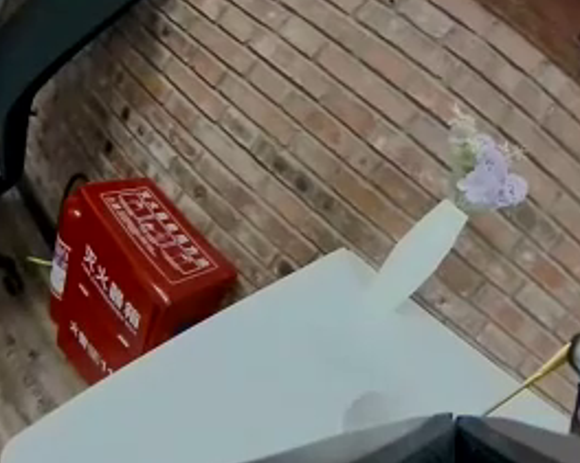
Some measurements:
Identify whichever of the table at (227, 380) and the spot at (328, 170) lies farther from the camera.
spot at (328, 170)
